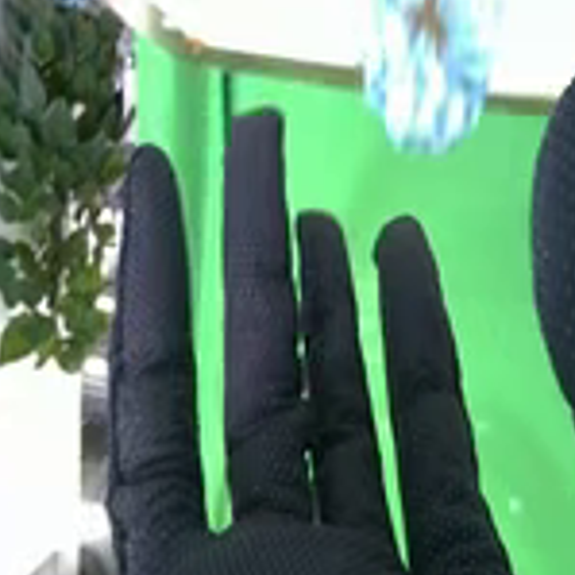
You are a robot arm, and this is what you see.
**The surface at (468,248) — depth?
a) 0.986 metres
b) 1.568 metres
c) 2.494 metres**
a

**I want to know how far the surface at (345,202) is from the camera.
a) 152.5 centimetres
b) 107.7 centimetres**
b

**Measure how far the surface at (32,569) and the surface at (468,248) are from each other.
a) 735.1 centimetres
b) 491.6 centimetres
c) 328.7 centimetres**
c

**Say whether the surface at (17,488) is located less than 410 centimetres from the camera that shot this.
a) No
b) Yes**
b

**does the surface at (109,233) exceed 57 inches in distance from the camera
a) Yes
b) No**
a

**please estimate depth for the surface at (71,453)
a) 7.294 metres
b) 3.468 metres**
b

